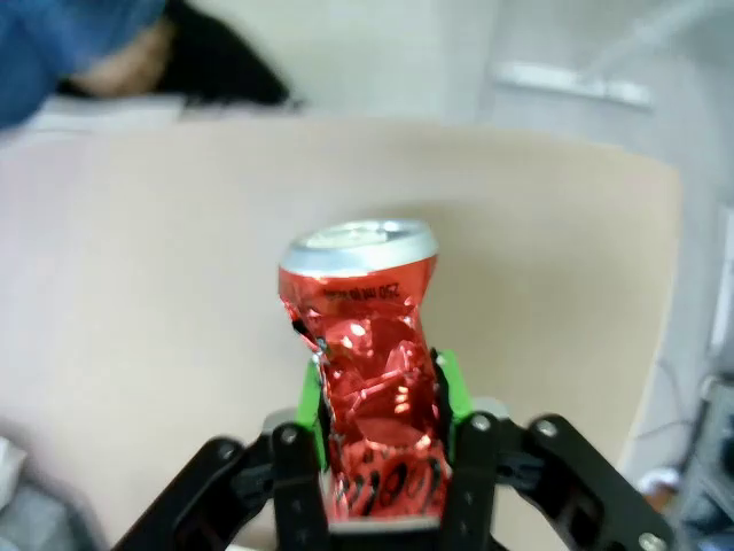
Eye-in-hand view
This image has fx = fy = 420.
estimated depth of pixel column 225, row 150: 233 mm
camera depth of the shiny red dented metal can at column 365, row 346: 132 mm
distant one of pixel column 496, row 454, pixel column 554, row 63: Pixel column 554, row 63
